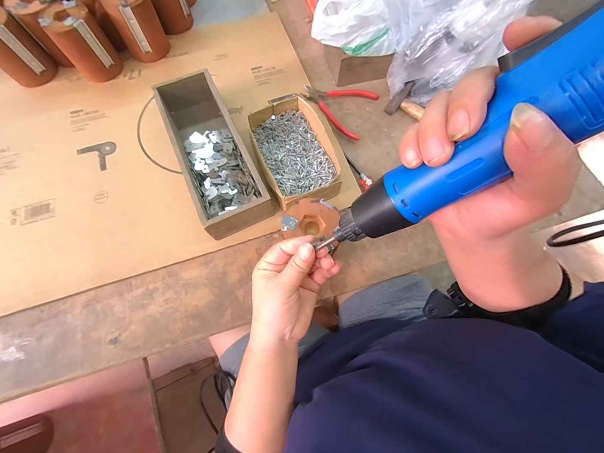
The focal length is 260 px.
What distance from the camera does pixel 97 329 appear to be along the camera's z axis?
14.63 inches

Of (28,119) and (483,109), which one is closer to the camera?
(483,109)

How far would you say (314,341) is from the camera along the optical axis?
0.445 m

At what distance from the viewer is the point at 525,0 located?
34.0 centimetres

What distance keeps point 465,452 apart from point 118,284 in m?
0.452

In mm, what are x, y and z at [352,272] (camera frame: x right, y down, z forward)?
(79, 71, 403)

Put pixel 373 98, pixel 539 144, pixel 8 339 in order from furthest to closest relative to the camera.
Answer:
pixel 373 98 → pixel 8 339 → pixel 539 144

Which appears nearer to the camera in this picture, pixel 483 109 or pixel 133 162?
pixel 483 109

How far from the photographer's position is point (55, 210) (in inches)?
16.49

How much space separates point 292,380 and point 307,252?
0.131 m

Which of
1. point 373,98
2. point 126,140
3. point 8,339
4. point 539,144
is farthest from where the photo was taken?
point 373,98

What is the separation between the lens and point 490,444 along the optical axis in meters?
0.138

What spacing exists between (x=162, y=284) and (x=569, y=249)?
4.972 ft

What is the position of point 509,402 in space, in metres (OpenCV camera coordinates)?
(0.122, 0.103, 0.152)

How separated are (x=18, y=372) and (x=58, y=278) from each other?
128mm

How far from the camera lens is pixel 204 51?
1.803 feet

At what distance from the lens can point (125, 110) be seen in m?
0.495

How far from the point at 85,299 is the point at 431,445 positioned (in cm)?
46.6

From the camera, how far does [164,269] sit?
0.403 m

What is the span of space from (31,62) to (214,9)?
0.377m

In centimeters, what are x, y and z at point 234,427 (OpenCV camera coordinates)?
(-6.1, 18.0, 23.2)

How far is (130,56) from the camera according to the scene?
54.0 cm

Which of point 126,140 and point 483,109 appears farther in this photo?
point 126,140
